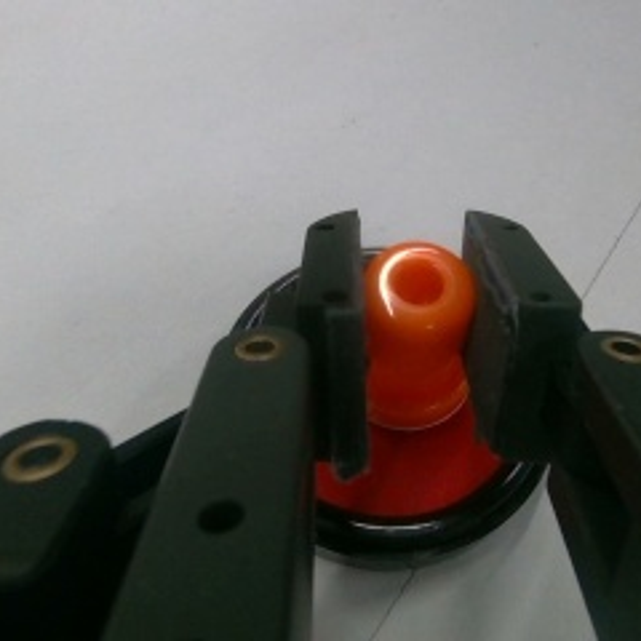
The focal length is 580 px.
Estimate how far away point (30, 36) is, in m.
0.199
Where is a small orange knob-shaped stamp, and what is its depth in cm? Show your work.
Position in the image: (415, 276)
Edges: (418, 243), (422, 425)
Size in the image = √((422 − 418)² + (425 − 243)²) = 182 px
Actual size ≈ 3.1 cm
Distance = focal length × actual size ÷ size in the image = 580 × 3.1 ÷ 182 = 9.9 cm
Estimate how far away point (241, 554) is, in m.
0.045
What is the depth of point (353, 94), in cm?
18.7
